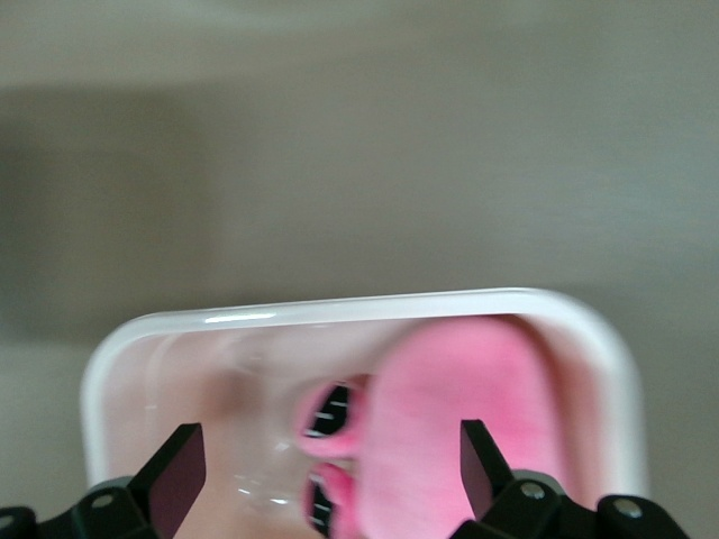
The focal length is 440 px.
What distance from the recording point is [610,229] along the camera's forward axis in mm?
355

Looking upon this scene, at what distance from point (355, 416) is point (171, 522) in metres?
0.219

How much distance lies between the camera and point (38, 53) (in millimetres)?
428

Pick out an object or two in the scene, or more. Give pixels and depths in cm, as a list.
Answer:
- box [336, 309]: 25.9 cm
- toy [438, 416]: 27.7 cm

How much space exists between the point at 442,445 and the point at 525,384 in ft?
0.213

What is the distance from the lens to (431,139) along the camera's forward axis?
14.74 inches

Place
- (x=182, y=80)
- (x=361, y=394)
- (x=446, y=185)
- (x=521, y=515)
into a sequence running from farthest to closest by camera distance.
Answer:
1. (x=182, y=80)
2. (x=446, y=185)
3. (x=361, y=394)
4. (x=521, y=515)

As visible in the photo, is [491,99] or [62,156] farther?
[62,156]

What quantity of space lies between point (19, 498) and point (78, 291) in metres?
0.230

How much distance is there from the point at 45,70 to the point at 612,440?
571 mm

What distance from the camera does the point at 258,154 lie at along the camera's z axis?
0.399 m

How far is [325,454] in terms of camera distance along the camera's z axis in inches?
13.42

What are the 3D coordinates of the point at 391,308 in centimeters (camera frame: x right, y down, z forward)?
(1.7, 2.1, 25.1)

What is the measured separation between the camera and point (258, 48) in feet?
1.293

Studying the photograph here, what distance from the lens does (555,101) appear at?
1.171ft

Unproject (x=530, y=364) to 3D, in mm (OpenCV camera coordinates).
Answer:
(102, 57, 263)

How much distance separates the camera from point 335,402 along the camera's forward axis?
0.352 m

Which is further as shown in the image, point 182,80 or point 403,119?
point 182,80
